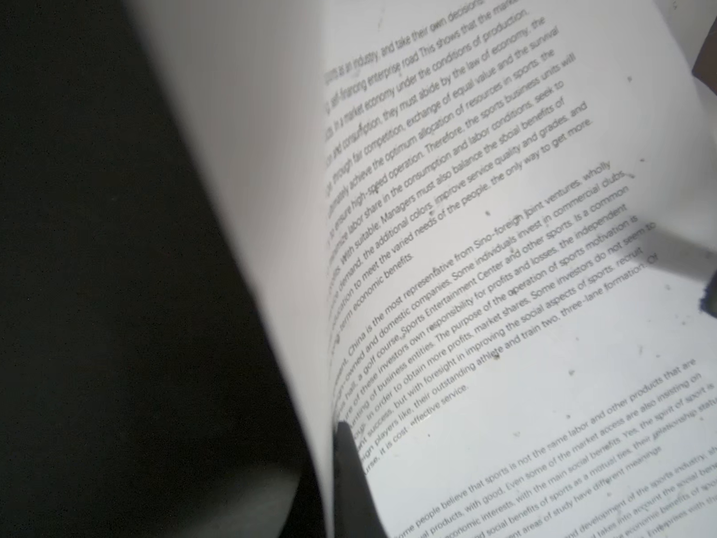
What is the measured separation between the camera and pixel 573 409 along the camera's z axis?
125 millimetres

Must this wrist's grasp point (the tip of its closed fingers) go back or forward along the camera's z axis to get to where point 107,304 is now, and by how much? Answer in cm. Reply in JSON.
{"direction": "back", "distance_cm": 2.2}

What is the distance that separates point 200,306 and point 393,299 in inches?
2.47

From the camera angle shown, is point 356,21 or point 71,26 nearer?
point 71,26

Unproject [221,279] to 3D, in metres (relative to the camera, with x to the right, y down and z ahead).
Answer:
(-0.040, 0.003, 0.084)

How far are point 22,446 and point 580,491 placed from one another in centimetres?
18.6

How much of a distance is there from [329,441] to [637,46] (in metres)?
0.16

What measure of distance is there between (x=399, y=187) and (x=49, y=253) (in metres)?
0.10

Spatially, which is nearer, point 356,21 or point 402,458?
point 356,21

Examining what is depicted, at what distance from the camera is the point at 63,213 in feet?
0.21

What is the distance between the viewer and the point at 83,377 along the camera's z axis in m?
0.07

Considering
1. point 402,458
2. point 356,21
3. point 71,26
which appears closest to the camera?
point 71,26

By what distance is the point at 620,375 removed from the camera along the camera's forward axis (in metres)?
0.13

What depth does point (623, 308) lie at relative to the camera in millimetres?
123

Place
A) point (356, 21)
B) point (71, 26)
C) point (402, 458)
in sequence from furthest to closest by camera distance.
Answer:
point (402, 458), point (356, 21), point (71, 26)

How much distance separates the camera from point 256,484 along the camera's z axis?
0.10 metres

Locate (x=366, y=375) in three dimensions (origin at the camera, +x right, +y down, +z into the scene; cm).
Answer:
(0.2, 3.6, 10.9)

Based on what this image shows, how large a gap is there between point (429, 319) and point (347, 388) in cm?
3.8

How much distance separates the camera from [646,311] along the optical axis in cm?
12.4

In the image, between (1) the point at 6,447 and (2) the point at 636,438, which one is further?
(2) the point at 636,438

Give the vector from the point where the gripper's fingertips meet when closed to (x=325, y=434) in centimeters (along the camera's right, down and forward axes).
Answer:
(-0.3, 0.2, 0.9)

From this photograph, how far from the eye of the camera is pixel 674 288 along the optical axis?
0.408 ft

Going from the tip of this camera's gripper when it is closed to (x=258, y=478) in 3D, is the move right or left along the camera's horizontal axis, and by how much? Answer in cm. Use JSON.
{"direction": "left", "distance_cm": 2.4}

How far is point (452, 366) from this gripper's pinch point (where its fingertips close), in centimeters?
5.1

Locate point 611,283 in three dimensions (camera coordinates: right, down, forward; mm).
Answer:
(94, 5, 121)

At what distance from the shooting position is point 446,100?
4.15 inches

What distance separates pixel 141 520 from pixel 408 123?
0.14m
